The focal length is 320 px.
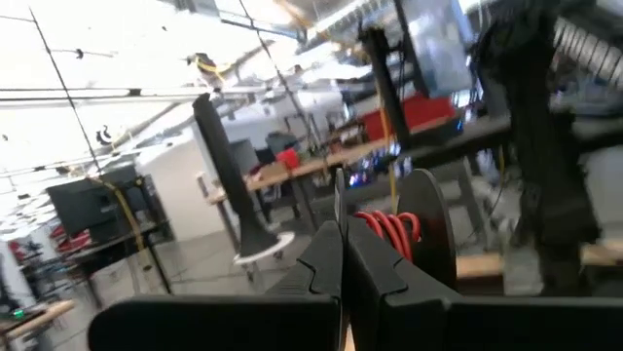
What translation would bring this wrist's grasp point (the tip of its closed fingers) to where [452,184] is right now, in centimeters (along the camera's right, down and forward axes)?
(88.5, 2.0, 192.6)

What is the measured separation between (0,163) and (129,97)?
2014 millimetres

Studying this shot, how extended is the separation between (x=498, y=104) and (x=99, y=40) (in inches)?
154.49

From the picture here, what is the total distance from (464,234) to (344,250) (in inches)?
88.66

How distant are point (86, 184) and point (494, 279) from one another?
2.514 m

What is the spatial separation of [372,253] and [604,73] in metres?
0.324

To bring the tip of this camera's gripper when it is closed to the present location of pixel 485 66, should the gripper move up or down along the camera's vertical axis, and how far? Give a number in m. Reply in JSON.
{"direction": "up", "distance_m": 0.167}

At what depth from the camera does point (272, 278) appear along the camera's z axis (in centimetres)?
317.4

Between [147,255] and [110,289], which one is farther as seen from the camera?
[110,289]

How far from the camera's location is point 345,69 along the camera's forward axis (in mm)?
5422

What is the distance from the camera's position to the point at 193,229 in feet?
17.770

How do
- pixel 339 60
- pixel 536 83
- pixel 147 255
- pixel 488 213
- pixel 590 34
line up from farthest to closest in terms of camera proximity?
pixel 339 60 → pixel 147 255 → pixel 488 213 → pixel 536 83 → pixel 590 34

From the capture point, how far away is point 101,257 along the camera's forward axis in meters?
2.239

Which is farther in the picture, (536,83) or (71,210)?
(71,210)

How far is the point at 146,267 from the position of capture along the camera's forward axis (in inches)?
91.22

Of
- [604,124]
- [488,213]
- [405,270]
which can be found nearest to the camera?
[405,270]

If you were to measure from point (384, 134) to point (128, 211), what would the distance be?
1.896 metres

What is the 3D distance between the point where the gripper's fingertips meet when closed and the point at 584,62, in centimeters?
32.1

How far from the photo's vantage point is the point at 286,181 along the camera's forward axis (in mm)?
2638

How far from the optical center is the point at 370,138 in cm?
220.8

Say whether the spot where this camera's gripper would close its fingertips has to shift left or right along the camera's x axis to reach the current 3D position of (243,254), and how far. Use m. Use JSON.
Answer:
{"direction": "left", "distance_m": 0.418}

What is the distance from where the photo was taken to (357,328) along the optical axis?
8.1 cm

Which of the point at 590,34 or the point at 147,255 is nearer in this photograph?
the point at 590,34

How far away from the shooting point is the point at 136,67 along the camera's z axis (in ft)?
12.303

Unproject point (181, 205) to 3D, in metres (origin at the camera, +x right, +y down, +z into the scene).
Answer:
(-2.276, 0.456, 5.400)

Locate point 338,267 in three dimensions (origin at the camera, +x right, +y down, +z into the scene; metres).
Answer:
(0.005, 0.019, 0.069)

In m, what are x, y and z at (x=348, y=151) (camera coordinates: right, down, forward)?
(0.255, -0.203, 2.379)
